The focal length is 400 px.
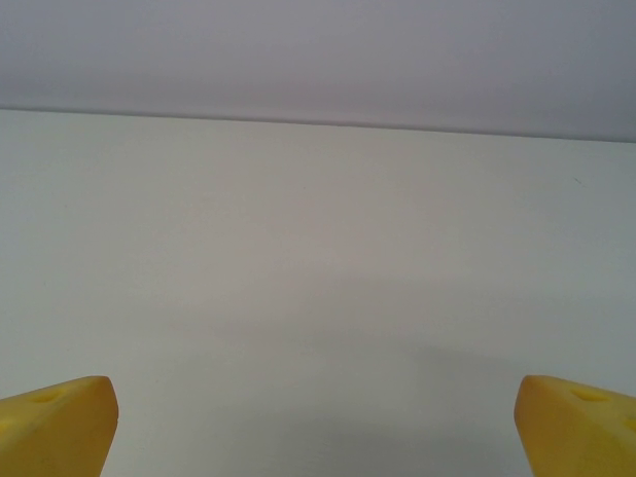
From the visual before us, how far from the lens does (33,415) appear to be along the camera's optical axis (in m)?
0.07

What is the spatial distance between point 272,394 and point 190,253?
125 millimetres

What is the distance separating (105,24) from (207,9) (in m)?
0.13

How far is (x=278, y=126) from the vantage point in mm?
438

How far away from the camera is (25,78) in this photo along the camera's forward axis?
0.52 meters

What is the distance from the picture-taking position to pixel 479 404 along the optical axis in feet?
0.64

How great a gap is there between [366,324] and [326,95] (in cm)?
32.6

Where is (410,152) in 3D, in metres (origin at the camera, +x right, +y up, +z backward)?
(0.089, 0.083, -0.389)

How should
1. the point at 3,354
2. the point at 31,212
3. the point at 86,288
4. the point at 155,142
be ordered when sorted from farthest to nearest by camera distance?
1. the point at 155,142
2. the point at 31,212
3. the point at 86,288
4. the point at 3,354

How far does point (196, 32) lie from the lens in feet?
1.46

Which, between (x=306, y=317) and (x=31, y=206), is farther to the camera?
(x=31, y=206)

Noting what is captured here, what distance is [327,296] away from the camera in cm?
25.0

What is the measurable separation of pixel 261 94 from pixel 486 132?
0.881 feet

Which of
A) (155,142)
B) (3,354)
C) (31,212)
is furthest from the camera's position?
(155,142)

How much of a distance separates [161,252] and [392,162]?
0.22 meters

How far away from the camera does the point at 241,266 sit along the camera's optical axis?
272 mm

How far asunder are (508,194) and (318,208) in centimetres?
15.8

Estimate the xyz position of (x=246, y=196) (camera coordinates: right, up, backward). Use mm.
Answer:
(-60, 35, -337)

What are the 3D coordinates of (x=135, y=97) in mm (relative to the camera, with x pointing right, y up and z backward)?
(-233, 181, -509)

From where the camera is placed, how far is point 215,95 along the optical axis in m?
0.49

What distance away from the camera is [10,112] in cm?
49.0

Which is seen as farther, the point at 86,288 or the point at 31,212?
the point at 31,212

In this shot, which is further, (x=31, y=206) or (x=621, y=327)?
(x=31, y=206)
